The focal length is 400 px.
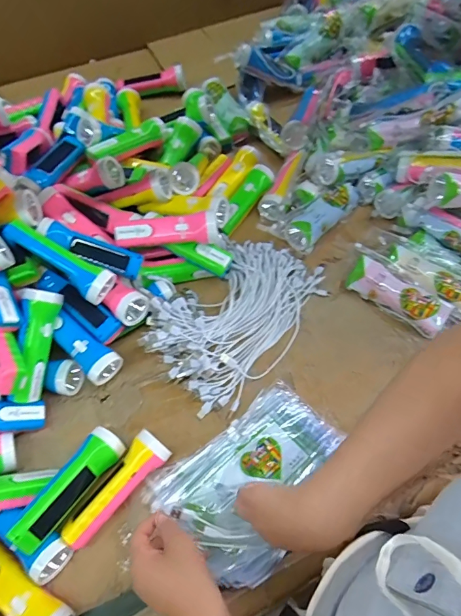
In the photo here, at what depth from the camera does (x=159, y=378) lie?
633 millimetres

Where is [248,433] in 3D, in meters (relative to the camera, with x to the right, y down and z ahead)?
(0.025, 0.179, 0.568)

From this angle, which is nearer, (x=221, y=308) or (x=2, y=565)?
(x=2, y=565)

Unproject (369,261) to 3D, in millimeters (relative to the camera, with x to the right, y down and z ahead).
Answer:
(229, -76, 665)

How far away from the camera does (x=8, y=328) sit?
561mm

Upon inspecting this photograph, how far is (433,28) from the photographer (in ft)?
2.708

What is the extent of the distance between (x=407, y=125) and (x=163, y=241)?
488mm

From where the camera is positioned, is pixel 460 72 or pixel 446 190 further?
pixel 460 72

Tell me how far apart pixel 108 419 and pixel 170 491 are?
14.5cm

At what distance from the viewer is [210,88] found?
0.913 metres

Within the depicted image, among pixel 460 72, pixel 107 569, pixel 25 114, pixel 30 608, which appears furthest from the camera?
pixel 25 114

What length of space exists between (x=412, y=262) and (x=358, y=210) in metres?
0.182

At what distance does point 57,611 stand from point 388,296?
62.7 cm

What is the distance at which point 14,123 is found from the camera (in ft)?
2.721

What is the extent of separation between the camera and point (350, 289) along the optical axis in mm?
694

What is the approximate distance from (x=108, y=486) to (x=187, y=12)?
1.456 m

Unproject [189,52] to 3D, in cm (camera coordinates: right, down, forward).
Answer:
(-12.2, -76.5, 122.9)

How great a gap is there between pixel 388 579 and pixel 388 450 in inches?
6.50

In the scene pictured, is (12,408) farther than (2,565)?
Yes

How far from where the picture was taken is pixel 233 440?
564 mm

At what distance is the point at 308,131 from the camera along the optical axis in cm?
77.9

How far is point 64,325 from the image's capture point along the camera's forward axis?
1.998 ft

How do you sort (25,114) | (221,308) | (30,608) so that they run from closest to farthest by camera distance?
1. (30,608)
2. (221,308)
3. (25,114)
